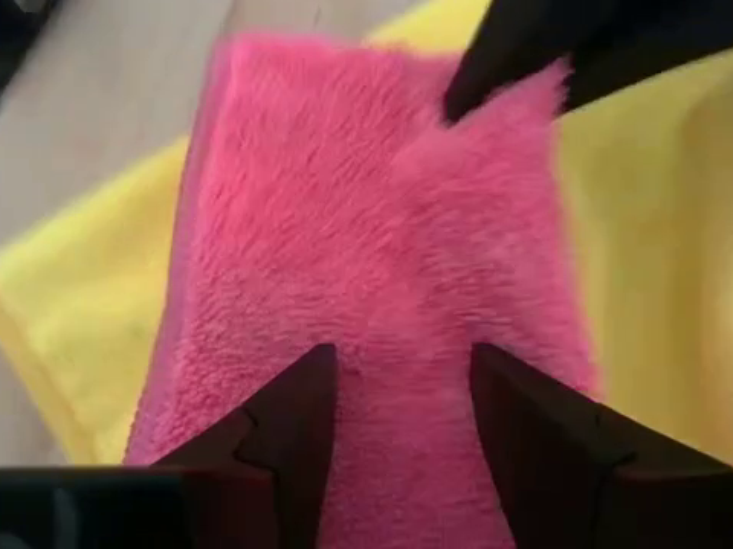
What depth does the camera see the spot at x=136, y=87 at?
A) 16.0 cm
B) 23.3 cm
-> A) 16.0 cm
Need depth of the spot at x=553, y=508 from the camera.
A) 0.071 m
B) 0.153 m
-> A) 0.071 m
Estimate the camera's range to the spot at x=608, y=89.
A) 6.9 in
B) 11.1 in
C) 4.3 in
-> C) 4.3 in
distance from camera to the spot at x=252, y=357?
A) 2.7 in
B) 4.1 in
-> B) 4.1 in
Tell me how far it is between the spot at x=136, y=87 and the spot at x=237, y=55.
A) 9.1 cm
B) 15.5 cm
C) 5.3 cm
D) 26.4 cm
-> C) 5.3 cm
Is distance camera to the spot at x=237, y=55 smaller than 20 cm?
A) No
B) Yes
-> B) Yes
